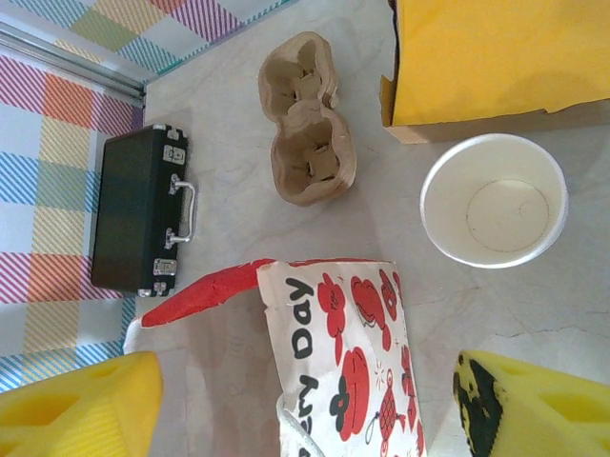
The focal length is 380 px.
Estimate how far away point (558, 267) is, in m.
0.335
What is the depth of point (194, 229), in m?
0.648
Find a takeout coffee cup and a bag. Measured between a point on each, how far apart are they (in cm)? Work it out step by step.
Takeout coffee cup: pixel (494, 200), depth ≈ 31.8 cm
Bag: pixel (341, 399), depth ≈ 21.6 cm
Offset across the image ≈ 18.8 cm
Depth offset = 31.8 - 21.6 = 10.2 cm
Distance = sqrt(offset across the image^2 + depth offset^2) = sqrt(18.8^2 + 10.2^2) = 21.4 cm
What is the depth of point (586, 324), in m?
0.319
